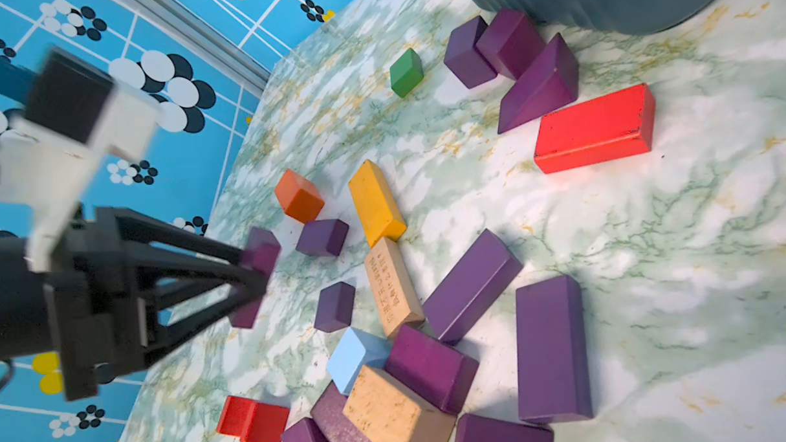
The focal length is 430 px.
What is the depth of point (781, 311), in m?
0.156
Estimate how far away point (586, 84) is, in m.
0.258
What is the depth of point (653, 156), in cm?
21.2
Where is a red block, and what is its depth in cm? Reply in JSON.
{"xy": [603, 129], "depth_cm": 21.9}
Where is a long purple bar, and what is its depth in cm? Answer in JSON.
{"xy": [482, 274], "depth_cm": 23.7}
